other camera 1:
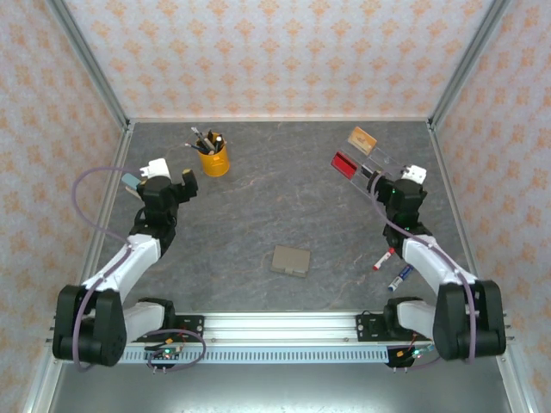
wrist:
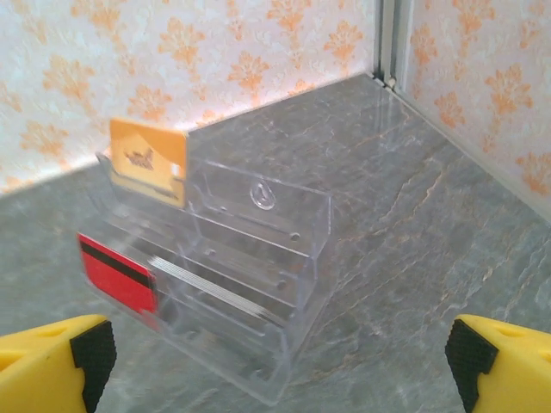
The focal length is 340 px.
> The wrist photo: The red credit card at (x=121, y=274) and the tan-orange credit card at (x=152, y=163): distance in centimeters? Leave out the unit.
9.0
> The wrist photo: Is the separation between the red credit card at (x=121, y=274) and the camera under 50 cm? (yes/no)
yes
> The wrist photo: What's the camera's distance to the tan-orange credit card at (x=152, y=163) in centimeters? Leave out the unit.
25.8
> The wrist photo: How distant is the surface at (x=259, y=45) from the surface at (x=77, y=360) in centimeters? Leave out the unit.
44.3
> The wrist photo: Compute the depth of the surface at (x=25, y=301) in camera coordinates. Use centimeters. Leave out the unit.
30.9
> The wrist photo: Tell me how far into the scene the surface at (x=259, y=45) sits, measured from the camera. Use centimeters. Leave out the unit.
44.4
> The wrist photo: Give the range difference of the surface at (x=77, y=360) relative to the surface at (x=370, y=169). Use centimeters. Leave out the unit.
-27.1
